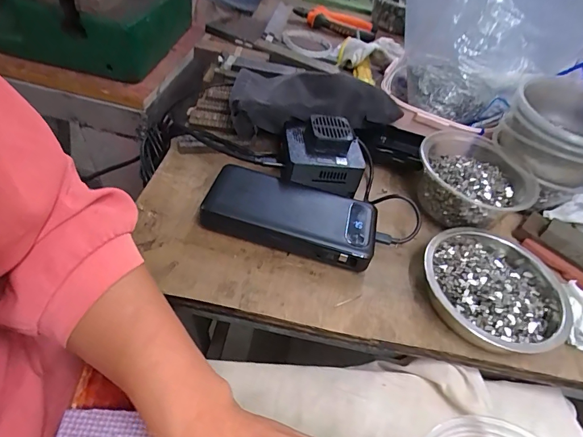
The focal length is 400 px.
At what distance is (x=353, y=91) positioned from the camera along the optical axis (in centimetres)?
45.2

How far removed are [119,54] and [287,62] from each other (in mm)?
237

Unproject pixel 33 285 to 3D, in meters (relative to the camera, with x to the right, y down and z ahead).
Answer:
(-0.161, 0.042, 0.250)

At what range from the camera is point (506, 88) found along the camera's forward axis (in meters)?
0.507

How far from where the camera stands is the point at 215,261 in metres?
0.343

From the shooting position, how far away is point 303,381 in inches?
12.43

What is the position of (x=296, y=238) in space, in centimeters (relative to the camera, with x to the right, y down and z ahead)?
(0.4, 1.7, 34.6)

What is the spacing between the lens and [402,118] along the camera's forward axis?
47.3cm

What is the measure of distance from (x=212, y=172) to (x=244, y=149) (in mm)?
42

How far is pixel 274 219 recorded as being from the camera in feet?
1.163

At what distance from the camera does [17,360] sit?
311 millimetres

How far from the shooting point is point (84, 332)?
248 millimetres

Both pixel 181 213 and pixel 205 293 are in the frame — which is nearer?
pixel 205 293

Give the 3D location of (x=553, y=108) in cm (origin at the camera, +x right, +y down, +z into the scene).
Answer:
(28.6, -12.1, 44.0)

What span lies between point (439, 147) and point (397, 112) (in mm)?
75

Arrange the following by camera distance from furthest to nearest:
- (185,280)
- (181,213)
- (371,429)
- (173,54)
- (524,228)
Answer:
(173,54) > (524,228) > (181,213) > (185,280) > (371,429)

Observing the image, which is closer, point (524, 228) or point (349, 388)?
point (349, 388)

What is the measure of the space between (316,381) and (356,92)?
0.309 m

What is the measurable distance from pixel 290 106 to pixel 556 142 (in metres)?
0.260

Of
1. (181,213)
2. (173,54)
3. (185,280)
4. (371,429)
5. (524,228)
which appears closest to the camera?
(371,429)

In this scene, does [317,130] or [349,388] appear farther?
[317,130]

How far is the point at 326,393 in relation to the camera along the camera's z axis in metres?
0.308

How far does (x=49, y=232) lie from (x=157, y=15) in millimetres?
516
